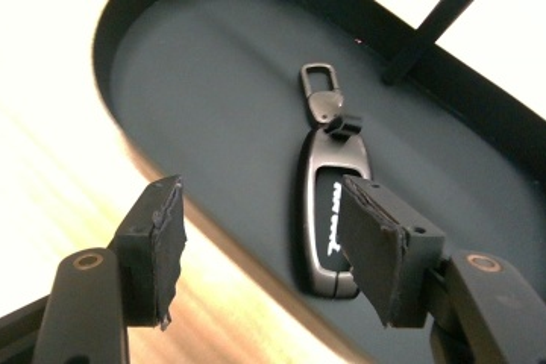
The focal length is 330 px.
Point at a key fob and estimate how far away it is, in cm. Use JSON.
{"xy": [332, 156], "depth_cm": 18.0}
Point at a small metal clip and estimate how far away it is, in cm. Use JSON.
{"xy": [323, 100], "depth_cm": 19.9}
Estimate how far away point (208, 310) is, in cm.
16.5
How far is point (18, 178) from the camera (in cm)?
18.1
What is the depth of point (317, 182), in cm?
17.6
